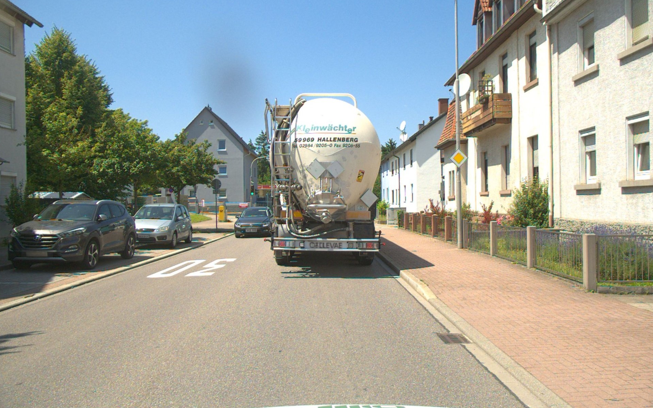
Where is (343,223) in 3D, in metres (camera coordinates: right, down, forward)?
(0.46, 0.47, 14.42)

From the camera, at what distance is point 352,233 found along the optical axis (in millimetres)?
11894

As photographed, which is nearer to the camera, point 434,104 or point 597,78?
point 597,78

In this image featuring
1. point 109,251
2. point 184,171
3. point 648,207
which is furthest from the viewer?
point 184,171

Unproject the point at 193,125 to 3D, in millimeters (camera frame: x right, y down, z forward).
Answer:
(-16221, -9185, 67536)

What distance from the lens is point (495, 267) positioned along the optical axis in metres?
11.9

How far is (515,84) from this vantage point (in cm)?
2021

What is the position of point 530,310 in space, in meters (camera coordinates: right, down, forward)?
(2.88, 1.43, 7.78)

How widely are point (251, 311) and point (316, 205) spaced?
11.6ft

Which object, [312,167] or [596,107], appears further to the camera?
[596,107]

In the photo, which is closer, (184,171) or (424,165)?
(184,171)

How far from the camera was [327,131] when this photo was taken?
11.6m

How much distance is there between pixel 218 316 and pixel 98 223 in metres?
8.06

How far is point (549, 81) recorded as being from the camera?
56.4ft

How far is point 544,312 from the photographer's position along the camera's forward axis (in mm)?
7518

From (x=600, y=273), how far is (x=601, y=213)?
4657 mm

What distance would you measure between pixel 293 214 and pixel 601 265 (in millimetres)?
6129

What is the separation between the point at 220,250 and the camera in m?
20.1

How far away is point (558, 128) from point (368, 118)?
785 centimetres

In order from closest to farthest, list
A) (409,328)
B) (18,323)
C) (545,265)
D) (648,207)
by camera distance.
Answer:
(409,328) → (18,323) → (545,265) → (648,207)

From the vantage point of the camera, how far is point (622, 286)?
9034 millimetres

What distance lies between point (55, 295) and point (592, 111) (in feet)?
44.5

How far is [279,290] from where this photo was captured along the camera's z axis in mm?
10203
